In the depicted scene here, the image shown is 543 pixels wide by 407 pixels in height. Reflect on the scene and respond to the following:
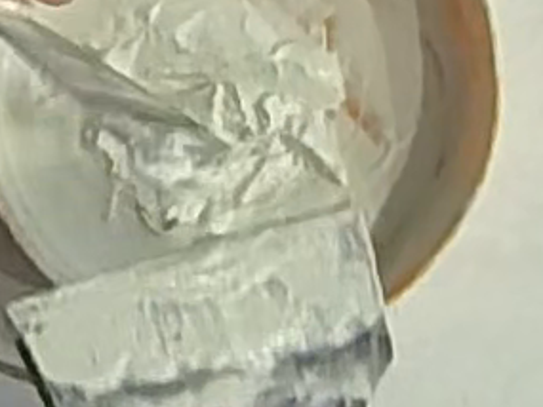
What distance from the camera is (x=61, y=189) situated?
501 millimetres

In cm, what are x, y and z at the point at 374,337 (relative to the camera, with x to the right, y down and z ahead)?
(2.9, 3.7, 35.9)

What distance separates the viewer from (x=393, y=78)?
1.666 ft

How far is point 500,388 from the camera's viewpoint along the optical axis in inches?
20.15

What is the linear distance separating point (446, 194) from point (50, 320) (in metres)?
0.19

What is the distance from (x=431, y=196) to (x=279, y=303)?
0.15 meters

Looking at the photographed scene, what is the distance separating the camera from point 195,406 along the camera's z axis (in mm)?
344

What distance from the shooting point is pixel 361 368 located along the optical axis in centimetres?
35.6

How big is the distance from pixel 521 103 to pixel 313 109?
8.3 cm

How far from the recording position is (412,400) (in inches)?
20.17

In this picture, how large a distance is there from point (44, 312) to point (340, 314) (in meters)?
0.08

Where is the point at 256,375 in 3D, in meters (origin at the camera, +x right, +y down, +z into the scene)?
(-0.005, 0.047, 0.350)

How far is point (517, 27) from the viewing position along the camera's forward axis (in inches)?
20.00

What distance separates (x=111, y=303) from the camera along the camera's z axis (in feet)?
1.14

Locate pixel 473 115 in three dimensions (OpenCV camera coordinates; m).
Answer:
(0.077, -0.034, 0.486)

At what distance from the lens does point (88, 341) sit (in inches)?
13.47

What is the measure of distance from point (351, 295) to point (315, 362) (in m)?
0.02
